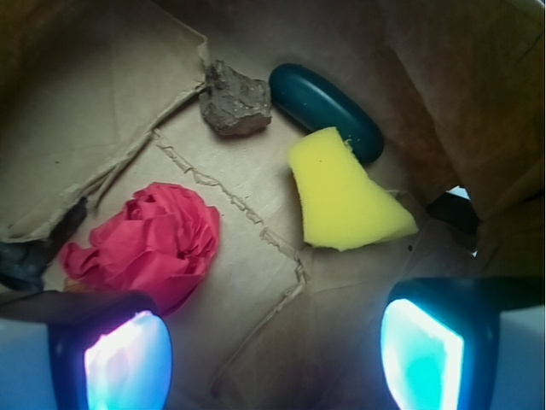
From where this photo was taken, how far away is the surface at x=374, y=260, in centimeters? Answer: Roughly 15.4 cm.
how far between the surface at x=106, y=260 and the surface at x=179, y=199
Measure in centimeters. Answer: 4.0 cm or so.
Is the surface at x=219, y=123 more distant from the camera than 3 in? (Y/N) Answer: Y
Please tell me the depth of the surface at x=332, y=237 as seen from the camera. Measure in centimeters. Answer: About 11.8 cm from the camera.
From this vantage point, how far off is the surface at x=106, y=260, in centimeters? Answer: It's roughly 8.9 cm from the lens.
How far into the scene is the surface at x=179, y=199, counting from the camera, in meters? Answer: Somewhere near 0.119 m.
